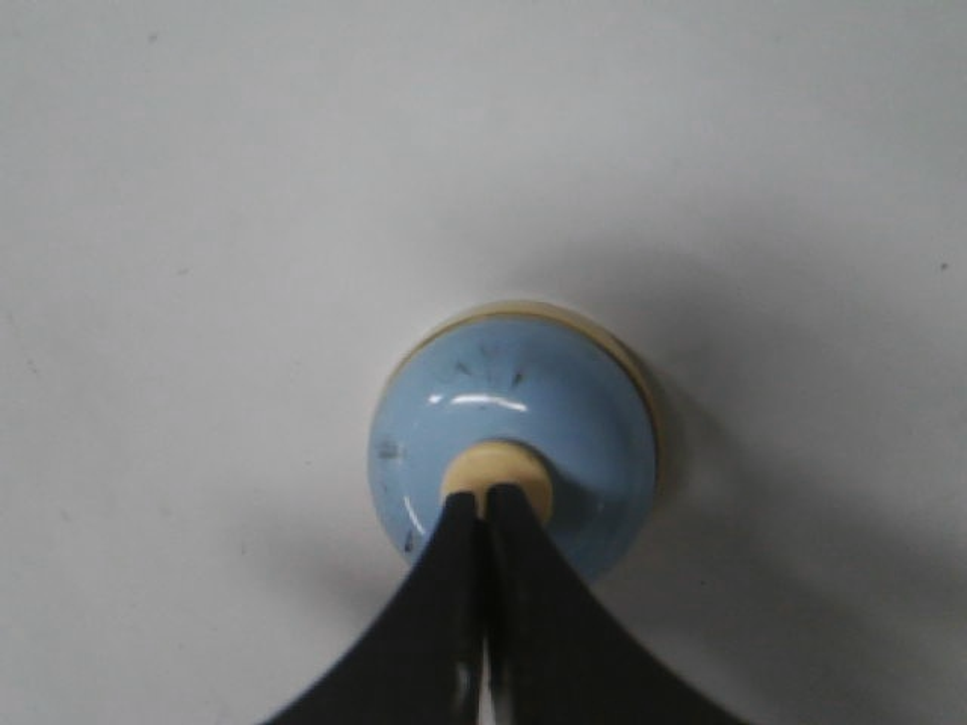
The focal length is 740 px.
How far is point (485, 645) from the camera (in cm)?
9.9
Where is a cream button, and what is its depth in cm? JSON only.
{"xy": [496, 470], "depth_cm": 12.6}
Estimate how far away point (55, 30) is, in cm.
17.5
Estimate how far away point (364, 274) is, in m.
0.17
